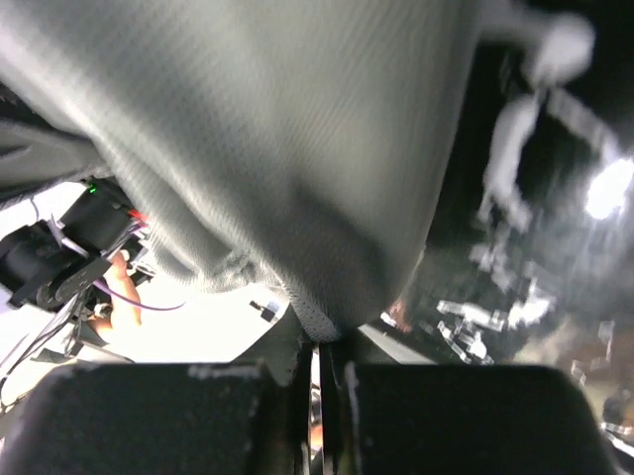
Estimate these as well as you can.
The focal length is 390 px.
distance camera the spot located at <319, 322>
=> Depth: 101 mm.
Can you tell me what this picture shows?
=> A piece of grey fabric hangs down to the black gripper at the bottom, with a white surface, cables, black equipment and part of a hand on the left, and a dark, shiny area on the right.
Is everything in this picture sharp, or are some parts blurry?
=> Some parts are blurry, especially the dark, shiny area on the right.
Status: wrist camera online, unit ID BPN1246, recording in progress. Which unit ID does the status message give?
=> The unit ID is BPN1246.
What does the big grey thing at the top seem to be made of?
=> It seems to be made of ribbed or finely textured fabric.
